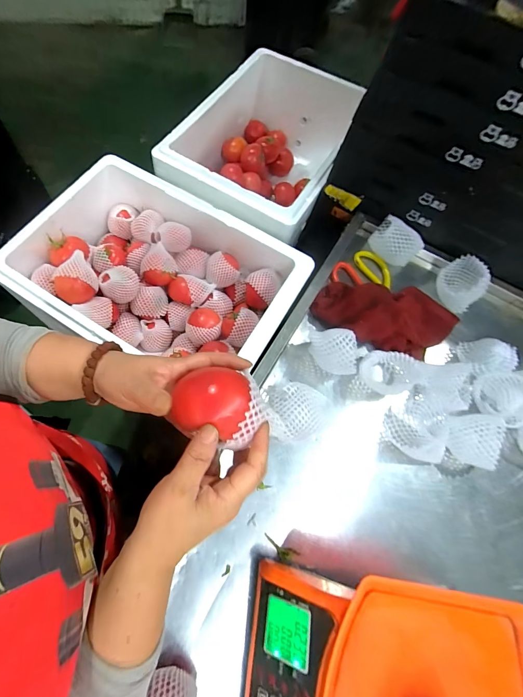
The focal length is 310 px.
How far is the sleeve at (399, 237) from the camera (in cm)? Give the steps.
Endpoints: (376, 227), (414, 258)
Actual size ≈ 9.2 cm
Apparent size = sqrt((414 - 376)^2 + (258 - 227)^2) = 49 px
Distance from the camera = focal length * actual size / apparent size = 310 * 9.2 / 49 = 58.2 cm
